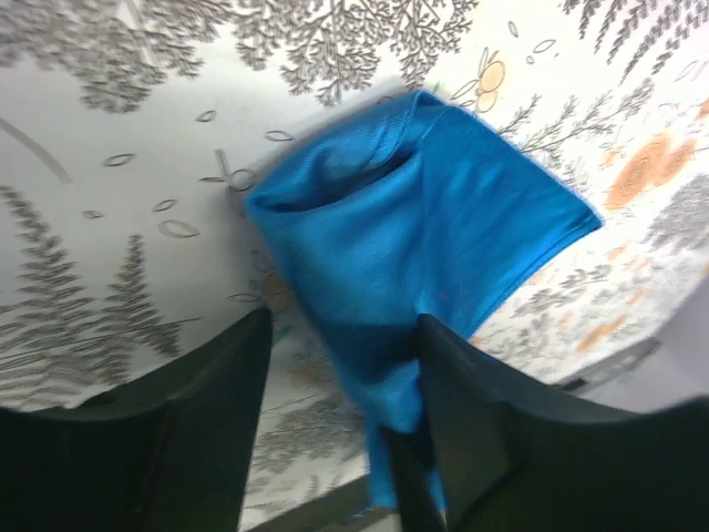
Distance the end effector must still advance to draw even with the blue cloth at x=407, y=213? Answer in cm.
1.8

What's the lateral misalignment of the blue cloth at x=407, y=213 relative to the jaws? Answer in cm. Positive means right.
+2.0

